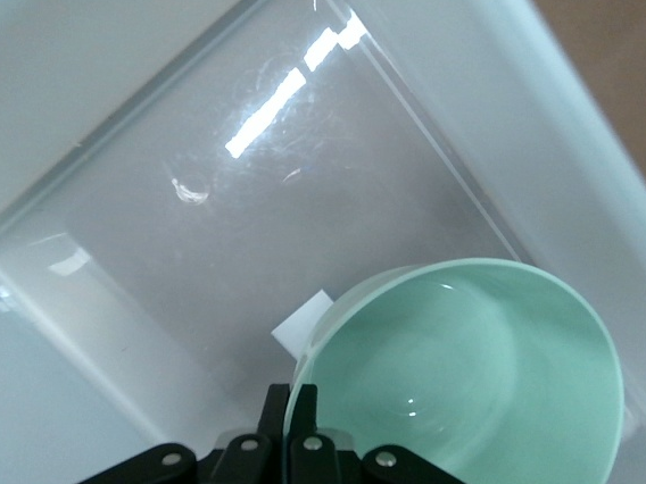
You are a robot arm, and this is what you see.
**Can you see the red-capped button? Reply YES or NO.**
NO.

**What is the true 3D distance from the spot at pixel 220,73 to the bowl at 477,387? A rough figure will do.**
19 cm.

